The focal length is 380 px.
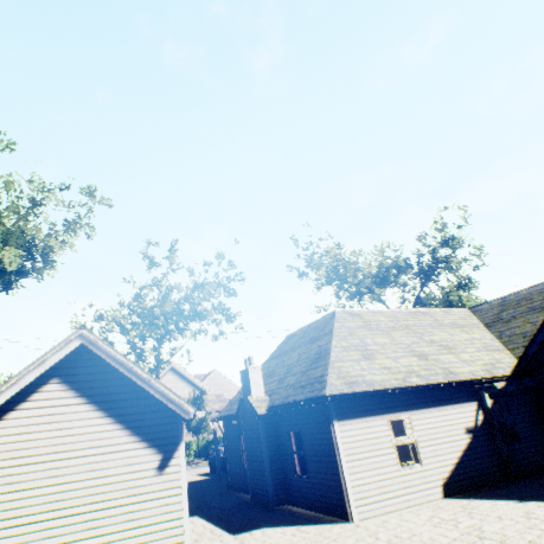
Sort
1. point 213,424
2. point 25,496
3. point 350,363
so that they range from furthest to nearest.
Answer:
1. point 213,424
2. point 350,363
3. point 25,496

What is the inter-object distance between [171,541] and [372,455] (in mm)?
6507

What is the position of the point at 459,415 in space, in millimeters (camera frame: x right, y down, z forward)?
(6688, 5212, 14686)

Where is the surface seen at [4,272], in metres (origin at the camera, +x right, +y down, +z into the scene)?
(-18.57, 0.06, 24.52)

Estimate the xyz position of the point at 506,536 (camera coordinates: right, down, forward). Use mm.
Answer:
(5066, 5792, 9050)

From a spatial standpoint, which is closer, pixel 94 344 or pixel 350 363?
pixel 94 344

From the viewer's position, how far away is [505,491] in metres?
13.0

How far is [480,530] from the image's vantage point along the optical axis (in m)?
9.60

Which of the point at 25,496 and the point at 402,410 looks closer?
the point at 25,496

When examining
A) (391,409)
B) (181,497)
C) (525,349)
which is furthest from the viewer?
(525,349)

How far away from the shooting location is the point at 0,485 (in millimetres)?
7966

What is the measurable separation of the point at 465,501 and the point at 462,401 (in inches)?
146

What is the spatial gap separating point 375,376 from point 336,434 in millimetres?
2863

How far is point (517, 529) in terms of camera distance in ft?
31.0

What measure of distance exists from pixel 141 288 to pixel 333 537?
1891 cm

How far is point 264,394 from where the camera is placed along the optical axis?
16.6m

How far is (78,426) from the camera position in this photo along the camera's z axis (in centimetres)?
906

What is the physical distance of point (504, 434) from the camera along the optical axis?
1582 centimetres

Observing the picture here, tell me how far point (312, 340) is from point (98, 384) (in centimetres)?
1139

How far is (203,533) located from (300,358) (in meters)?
8.12

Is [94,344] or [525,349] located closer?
[94,344]

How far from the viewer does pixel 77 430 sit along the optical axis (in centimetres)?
901

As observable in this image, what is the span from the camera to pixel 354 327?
18.5m
